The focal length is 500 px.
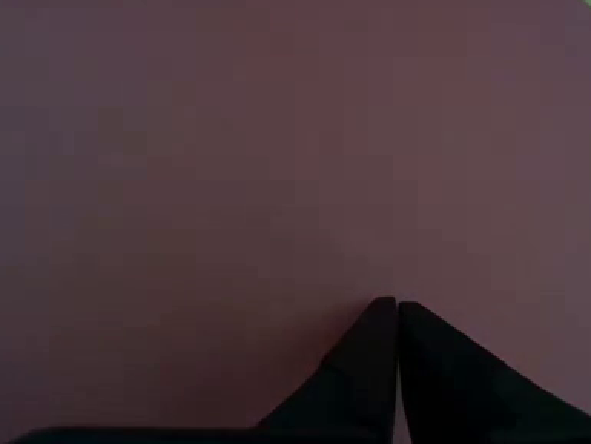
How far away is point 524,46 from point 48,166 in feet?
0.377

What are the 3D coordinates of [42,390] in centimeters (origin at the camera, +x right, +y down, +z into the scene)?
(-4.4, 3.0, 9.1)

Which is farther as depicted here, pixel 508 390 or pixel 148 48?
pixel 148 48

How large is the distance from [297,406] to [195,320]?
0.137 ft

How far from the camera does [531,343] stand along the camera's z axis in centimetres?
11.7

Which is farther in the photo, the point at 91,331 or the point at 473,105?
the point at 473,105

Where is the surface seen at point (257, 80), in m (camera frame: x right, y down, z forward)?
(-0.008, -0.030, 0.107)

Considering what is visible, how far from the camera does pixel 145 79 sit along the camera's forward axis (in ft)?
0.333

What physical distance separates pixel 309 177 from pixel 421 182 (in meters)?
0.027

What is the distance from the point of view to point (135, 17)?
0.336 ft

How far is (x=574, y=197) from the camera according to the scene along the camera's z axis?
124mm

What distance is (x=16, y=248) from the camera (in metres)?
0.092

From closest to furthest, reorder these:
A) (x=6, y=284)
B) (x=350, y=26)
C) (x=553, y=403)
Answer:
1. (x=553, y=403)
2. (x=6, y=284)
3. (x=350, y=26)

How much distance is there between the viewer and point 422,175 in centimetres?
11.3

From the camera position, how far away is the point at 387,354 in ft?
0.251

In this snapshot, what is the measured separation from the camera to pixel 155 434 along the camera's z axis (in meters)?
0.035

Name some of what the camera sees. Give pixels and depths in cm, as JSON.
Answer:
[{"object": "red sheet", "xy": [160, 159], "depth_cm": 10.0}]
